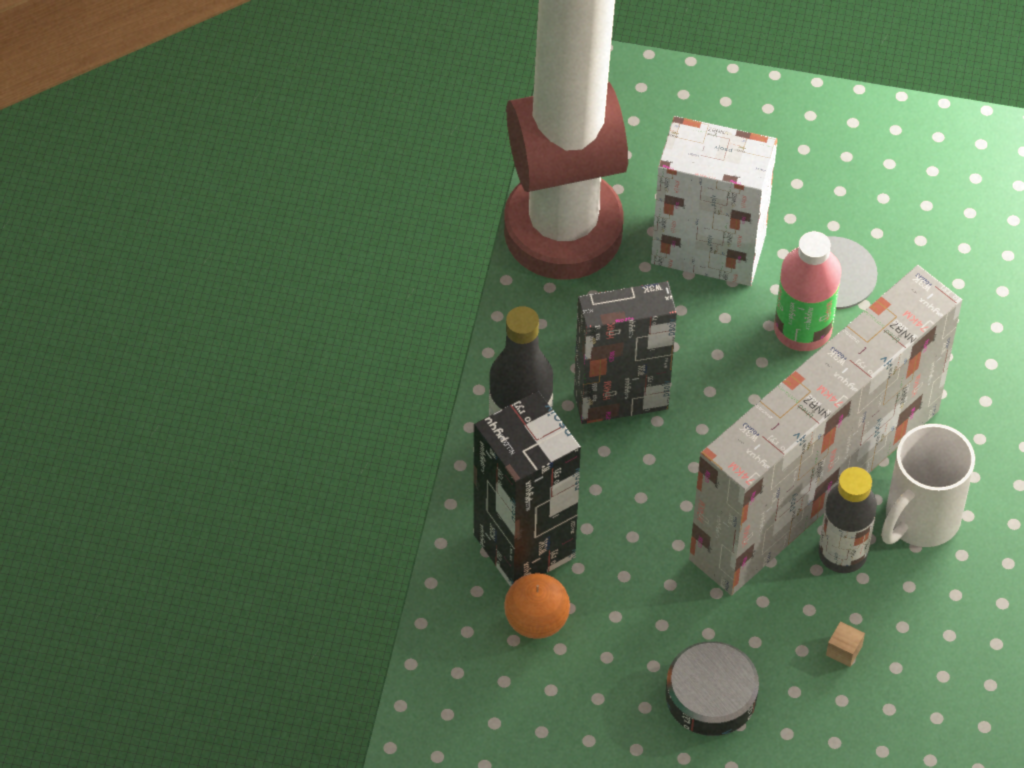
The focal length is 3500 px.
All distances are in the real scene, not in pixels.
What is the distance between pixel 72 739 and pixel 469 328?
73.0cm

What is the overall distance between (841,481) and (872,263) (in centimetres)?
36.2

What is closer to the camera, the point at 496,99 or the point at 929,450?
the point at 929,450

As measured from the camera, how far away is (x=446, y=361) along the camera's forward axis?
4.317 m

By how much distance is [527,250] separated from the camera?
3491 millimetres

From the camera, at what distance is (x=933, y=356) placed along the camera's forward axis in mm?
3311

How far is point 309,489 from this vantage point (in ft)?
13.830

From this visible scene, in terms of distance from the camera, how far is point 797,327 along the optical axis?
3435mm

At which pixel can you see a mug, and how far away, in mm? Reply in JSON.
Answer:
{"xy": [928, 486], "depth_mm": 3261}

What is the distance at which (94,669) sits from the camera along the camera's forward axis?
408.0cm

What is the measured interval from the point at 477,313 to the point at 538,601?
14.49 inches

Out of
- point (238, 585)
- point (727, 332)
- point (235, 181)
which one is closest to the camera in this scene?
point (727, 332)

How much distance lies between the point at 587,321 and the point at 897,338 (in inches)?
11.39

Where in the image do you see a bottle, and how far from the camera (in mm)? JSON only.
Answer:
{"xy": [807, 294], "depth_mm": 3385}

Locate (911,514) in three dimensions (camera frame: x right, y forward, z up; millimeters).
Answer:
(377, 3307, -123)

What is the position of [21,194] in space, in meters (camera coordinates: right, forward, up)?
(-0.623, 4.448, 0.241)

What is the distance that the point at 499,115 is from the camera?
4.523 meters

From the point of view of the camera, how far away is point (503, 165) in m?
4.480

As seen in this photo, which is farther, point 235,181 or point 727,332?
point 235,181
